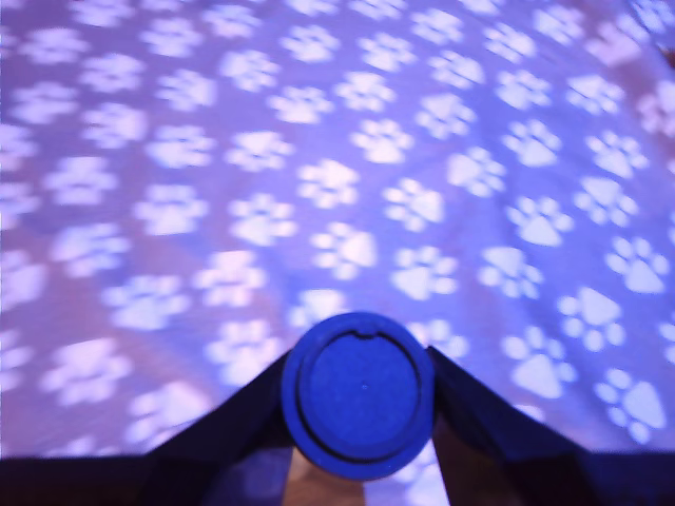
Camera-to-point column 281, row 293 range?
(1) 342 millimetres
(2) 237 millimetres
2
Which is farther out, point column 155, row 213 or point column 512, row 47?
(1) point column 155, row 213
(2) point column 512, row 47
2
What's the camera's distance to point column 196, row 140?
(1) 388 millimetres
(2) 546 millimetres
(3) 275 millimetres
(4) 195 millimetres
3
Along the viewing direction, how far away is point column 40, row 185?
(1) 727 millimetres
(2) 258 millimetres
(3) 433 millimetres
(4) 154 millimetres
2
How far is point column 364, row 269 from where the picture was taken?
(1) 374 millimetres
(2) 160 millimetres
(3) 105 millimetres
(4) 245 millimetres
4
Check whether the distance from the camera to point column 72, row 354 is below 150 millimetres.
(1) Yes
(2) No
2
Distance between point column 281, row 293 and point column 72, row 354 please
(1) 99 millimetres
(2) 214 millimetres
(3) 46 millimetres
1
